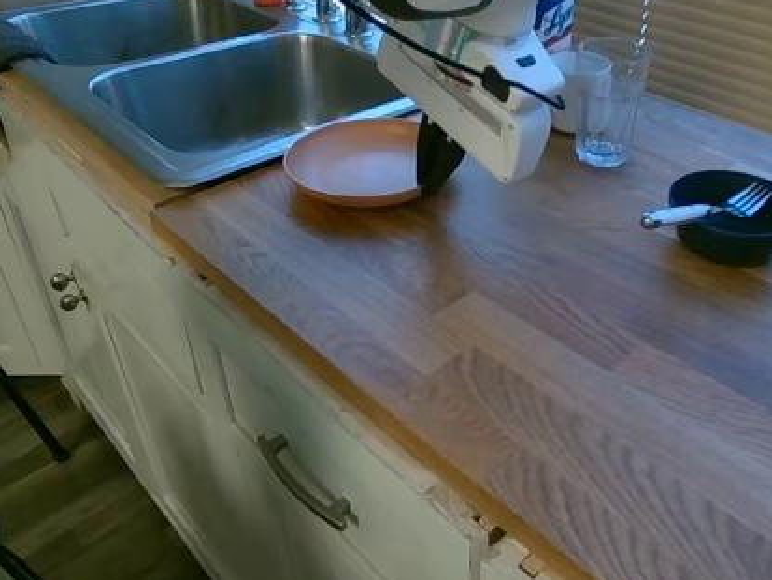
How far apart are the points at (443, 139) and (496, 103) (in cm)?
10.1
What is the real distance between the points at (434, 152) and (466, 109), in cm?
7.7
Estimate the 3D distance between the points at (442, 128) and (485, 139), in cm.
6.4
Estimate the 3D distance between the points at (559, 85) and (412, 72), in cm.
15.1
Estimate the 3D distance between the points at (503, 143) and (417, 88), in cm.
11.3
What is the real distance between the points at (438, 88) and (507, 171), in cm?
10.3
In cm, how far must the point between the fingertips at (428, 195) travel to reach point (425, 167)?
3.9
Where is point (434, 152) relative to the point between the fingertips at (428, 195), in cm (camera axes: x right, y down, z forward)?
0.8, -4.1, -4.6
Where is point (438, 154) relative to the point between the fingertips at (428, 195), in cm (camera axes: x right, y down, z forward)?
1.2, -3.8, -5.0
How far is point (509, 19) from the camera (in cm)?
58.5
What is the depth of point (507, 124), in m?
0.620
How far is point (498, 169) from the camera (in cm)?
64.9
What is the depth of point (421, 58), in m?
0.678
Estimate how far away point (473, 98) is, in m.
0.646
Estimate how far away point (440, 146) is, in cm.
70.7
